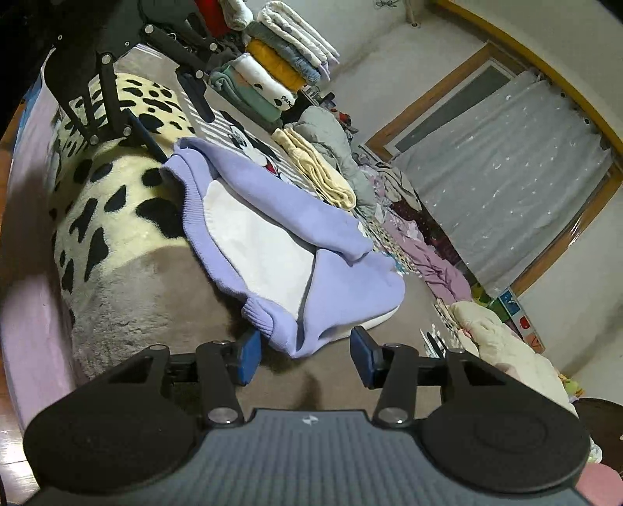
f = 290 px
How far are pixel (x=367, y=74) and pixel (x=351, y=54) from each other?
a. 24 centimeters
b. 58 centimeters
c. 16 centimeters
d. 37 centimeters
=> a
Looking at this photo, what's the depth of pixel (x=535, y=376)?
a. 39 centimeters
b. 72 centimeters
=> b
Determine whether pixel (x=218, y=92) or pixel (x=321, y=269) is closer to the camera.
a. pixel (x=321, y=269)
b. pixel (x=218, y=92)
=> a
